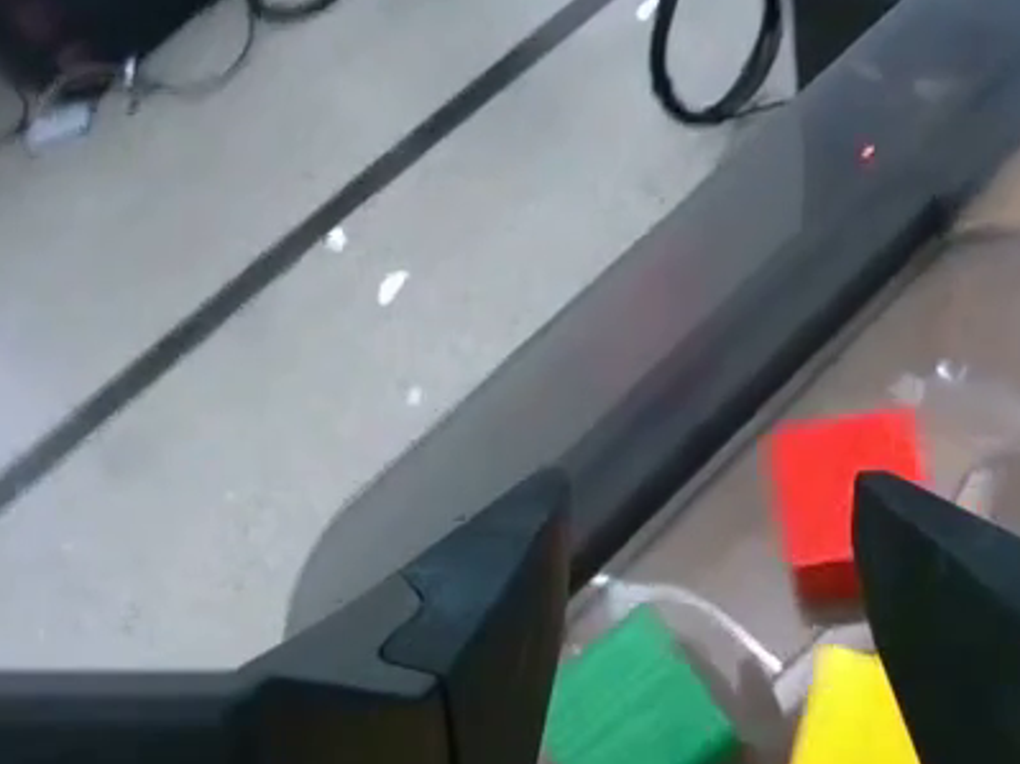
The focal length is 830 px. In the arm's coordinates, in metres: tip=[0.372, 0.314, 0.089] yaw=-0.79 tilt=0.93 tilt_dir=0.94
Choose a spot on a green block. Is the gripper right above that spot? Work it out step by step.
Green block: pixel (635, 701)
Going straight down, the gripper lands at: (763, 669)
Gap right in the picture ≈ -0.022 m
Gap up in the picture ≈ -0.012 m
Picture right, in the arm's axes = (cos(yaw), sin(yaw)) = (cos(-0.79), sin(-0.79)) = (0.704, -0.710)
Picture up, in the arm's axes = (-sin(yaw), cos(yaw)) = (0.710, 0.704)
Move = gap right × picture right + gap up × picture up = -0.022 × (0.704, -0.710) + (-0.012) × (0.710, 0.704) = (-0.024, 0.007) m
New position = tip + move = (0.372, 0.314) + (-0.024, 0.007) = (0.348, 0.321) m
Distance to move = √((-0.024)² + 0.007²) = 0.025 m
Lined up (within 0.02 m)? 0.025 ≥ 0.02, so no
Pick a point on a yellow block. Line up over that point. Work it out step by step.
Yellow block: pixel (857, 739)
Going straight down, the gripper lands at: (763, 669)
Gap right in the picture ≈ 0.017 m
Gap up in the picture ≈ -0.020 m
Picture right, in the arm's axes = (cos(yaw), sin(yaw)) = (cos(-0.79), sin(-0.79)) = (0.704, -0.710)
Picture up, in the arm's axes = (-sin(yaw), cos(yaw)) = (0.710, 0.704)
Move = gap right × picture right + gap up × picture up = 0.017 × (0.704, -0.710) + (-0.020) × (0.710, 0.704) = (-0.002, -0.026) m
New position = tip + move = (0.372, 0.314) + (-0.002, -0.026) = (0.370, 0.288) m
Distance to move = √((-0.002)² + (-0.026)²) = 0.026 m
Already lined up (within 0.02 m)? 0.026 ≥ 0.02, so no
